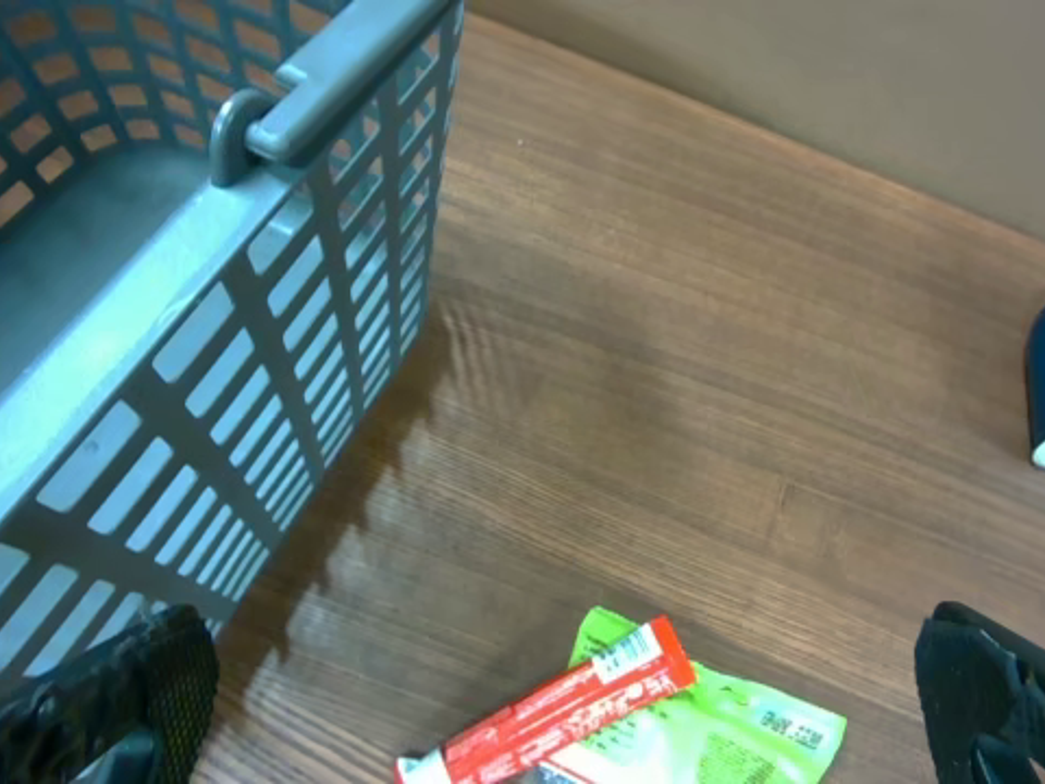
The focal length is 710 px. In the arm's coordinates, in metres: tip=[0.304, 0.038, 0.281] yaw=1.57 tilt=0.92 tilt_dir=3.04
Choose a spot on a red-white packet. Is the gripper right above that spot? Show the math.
Red-white packet: at (638, 671)
Where the gripper would land: (493, 714)
Offset right in the image ≈ 0.068 m
Offset up in the image ≈ 0.018 m
Image right, in the arm's axes = (cos(yaw), sin(yaw)) = (cos(1.57), sin(1.57)) = (0.001, 1.000)
Image up, in the arm's axes = (-sin(yaw), cos(yaw)) = (-1.000, 0.001)
Move = offset right × image right + offset up × image up = 0.068 × (0.001, 1.000) + 0.018 × (-1.000, 0.001) = (-0.018, 0.068) m
New position = tip + move = (0.304, 0.038) + (-0.018, 0.068) = (0.286, 0.106) m
Distance to move = √((-0.018)² + 0.068²) = 0.070 m
Lined up (within 0.02 m)? 0.070 ≥ 0.02, so no
